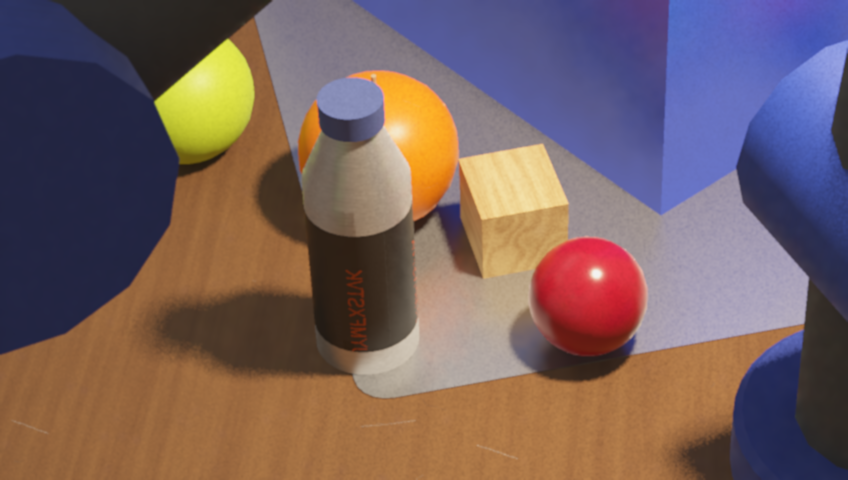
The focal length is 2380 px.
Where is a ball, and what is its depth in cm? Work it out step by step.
Position in the image: (588, 296)
Opposite edges: (588, 237), (588, 355)
Size in pixels = 355 - 237 = 118 px
True size: about 5.6 cm
Distance = focal length * true size / size in pixels = 2380 * 5.6 / 118 = 112.9 cm
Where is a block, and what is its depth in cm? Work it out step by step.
Position in the image: (512, 209)
Opposite edges: (503, 151), (525, 270)
Size in pixels = sqrt((525 - 503)^2 + (270 - 151)^2) = 121 px
True size: about 6.1 cm
Distance = focal length * true size / size in pixels = 2380 * 6.1 / 121 = 120.0 cm
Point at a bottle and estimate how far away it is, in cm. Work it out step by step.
Position in the image: (360, 233)
Opposite edges: (306, 230), (412, 221)
Size in pixels = sqrt((412 - 306)^2 + (230 - 221)^2) = 106 px
True size: about 4.9 cm
Distance = focal length * true size / size in pixels = 2380 * 4.9 / 106 = 110.0 cm
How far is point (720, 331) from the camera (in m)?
1.152
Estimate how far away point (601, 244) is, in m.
1.119
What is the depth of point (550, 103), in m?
1.250
